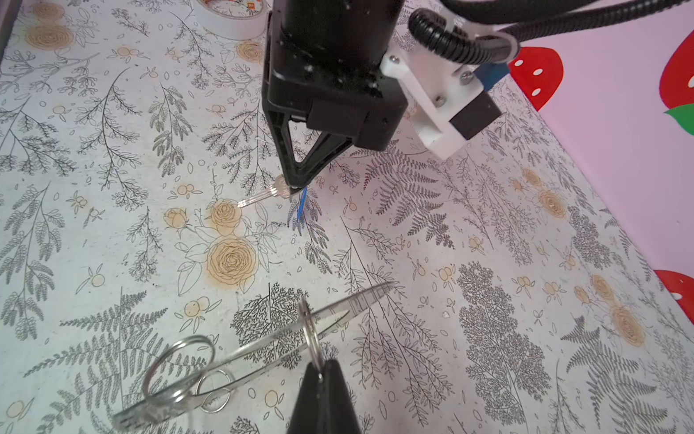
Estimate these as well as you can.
(1) Depth estimate for point 459,309, please. [meters] Number only.
Solution: 0.293
(2) More than 0.069m between the camera and point 68,369? Return a boolean.
Solution: True
(3) point 498,306 further than 0.2m from cam
Return a boolean.
Solution: True
(4) Depth estimate for point 512,300, please. [meters] Number only.
Solution: 0.319
(5) Of point 637,126 and point 53,432, which sits deeper in the scene?
Solution: point 637,126
(6) Camera-to-point 21,351 range, in meters? Number only.
Solution: 0.167
(7) how far is point 21,351 from point 637,126 in real life
[meters] Number only.
Solution: 0.703
(8) How far would I have to move to get from point 512,300 to point 459,309 in a straight line, in meters? Number only.
Solution: 0.067
